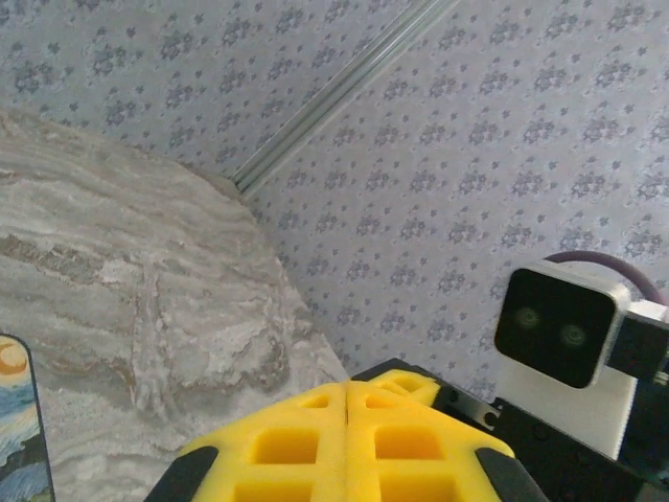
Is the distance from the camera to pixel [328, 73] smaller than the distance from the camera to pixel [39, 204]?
Nope

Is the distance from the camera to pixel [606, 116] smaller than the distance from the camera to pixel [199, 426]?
Nope

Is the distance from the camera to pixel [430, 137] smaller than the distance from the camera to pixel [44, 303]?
Nope

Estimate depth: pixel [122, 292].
Roughly 17.0 in

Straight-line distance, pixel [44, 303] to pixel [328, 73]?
Roughly 24.2 in

